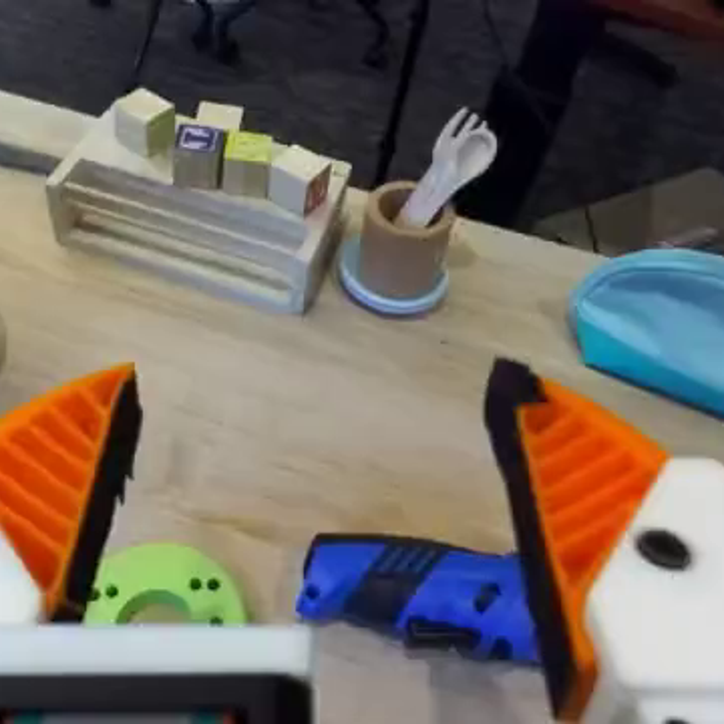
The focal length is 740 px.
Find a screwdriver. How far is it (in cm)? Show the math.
Location: (419, 592)
Edges: (416, 646), (432, 541)
Apparent size = √((432 − 416)² + (646 − 541)²) = 106 px
Physical size ≈ 5.0 cm
Depth = focal length × physical size ÷ apparent size = 740 × 5.0 ÷ 106 = 34.9 cm
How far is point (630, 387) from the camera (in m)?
0.495
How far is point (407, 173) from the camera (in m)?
2.055
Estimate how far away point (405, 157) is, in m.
2.096
